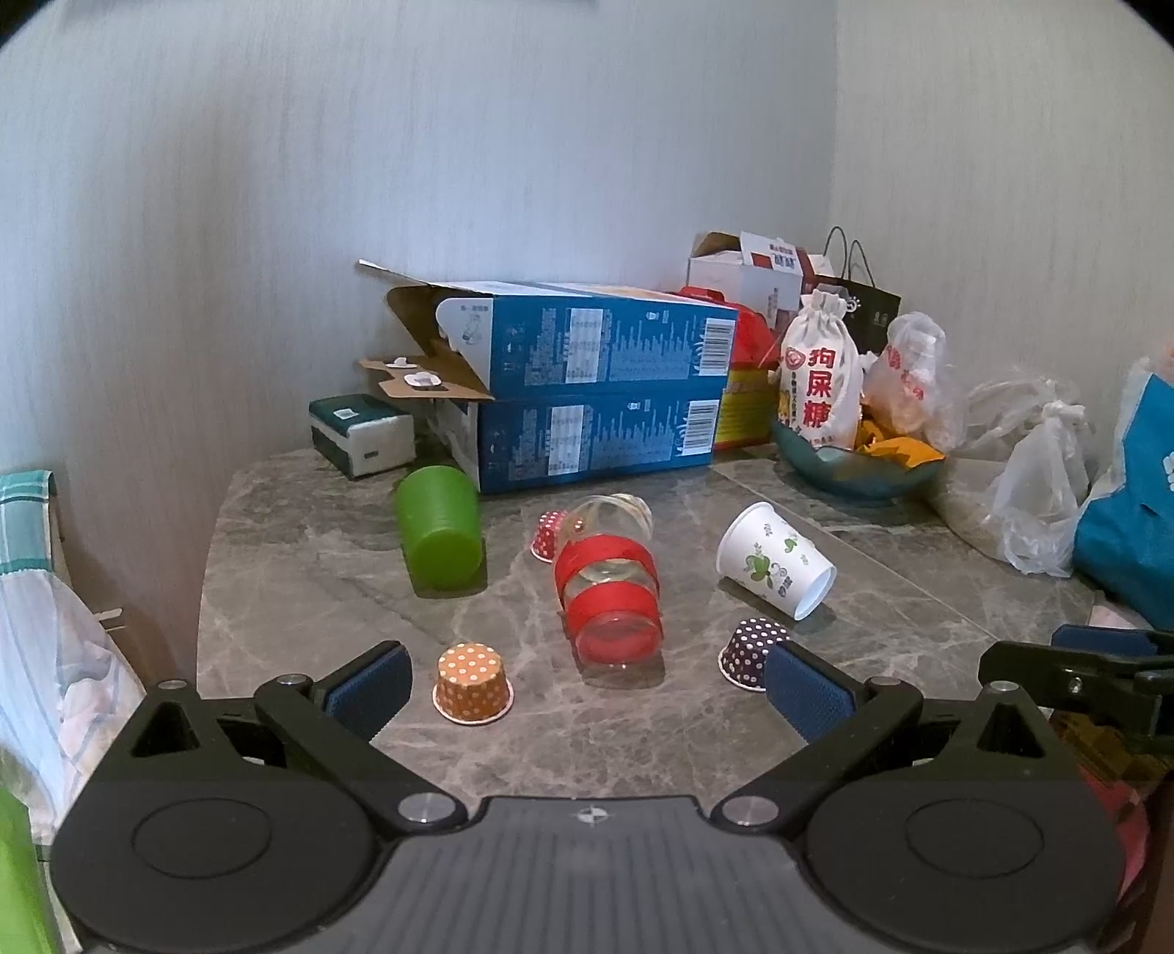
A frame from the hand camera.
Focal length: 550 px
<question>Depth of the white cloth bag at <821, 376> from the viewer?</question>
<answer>57 centimeters</answer>
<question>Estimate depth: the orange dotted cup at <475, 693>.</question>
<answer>28 centimeters</answer>
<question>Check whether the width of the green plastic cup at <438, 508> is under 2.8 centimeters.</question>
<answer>no</answer>
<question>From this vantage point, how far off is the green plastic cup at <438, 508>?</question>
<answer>40 centimeters</answer>
